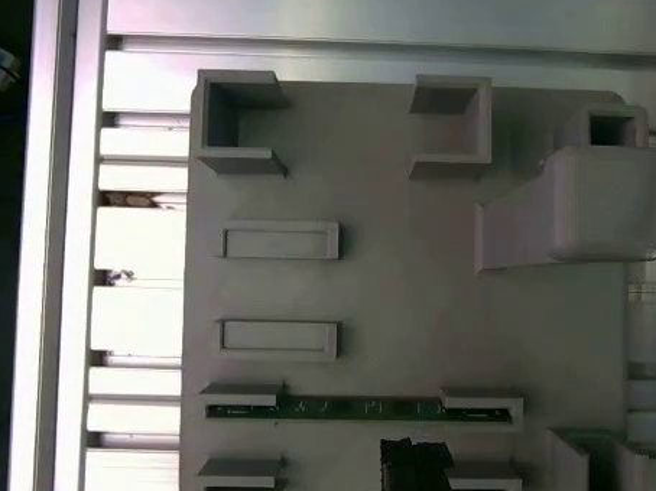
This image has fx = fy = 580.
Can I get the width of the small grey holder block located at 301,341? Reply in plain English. The estimated width of the small grey holder block located at 301,341 is 1.8 centimetres.
